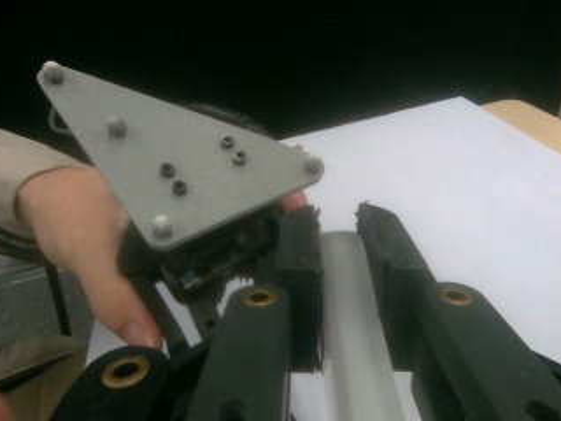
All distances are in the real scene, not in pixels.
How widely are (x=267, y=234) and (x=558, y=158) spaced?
395 mm

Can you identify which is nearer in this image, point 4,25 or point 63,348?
point 63,348

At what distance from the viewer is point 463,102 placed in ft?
1.76

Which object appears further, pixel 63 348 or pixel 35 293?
pixel 35 293

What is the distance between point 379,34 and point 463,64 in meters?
0.41

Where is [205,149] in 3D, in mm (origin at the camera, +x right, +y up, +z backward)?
(-25, 21, -133)

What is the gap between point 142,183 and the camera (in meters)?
0.13

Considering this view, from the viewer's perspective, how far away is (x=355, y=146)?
483mm

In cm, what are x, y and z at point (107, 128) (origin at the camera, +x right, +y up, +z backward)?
(-5.7, 2.7, -12.9)

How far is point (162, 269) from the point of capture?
16.2 centimetres

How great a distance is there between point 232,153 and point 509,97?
151.8cm

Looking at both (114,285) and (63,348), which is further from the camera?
(63,348)

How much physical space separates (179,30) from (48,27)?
0.744ft

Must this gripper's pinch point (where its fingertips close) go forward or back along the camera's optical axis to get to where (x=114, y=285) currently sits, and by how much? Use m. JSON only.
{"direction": "forward", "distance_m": 0.041}

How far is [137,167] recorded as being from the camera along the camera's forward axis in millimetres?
128

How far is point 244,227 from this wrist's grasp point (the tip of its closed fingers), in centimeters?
6.5

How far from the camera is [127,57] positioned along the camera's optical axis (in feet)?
2.46

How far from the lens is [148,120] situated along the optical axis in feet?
0.43

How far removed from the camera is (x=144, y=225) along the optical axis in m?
0.12

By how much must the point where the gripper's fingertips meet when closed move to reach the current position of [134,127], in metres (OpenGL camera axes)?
(-0.064, 0.035, -0.019)

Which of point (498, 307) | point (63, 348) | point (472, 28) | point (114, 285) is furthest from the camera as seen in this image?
point (472, 28)

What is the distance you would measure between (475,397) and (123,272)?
138 mm

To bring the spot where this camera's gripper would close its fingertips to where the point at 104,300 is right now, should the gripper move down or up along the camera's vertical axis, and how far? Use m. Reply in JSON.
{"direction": "down", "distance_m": 0.028}

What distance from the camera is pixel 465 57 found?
4.075 feet

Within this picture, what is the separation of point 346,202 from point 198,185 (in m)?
0.28

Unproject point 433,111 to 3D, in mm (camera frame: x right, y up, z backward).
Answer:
(218, 141, -527)

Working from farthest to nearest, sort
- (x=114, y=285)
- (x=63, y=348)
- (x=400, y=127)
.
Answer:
(x=400, y=127)
(x=63, y=348)
(x=114, y=285)
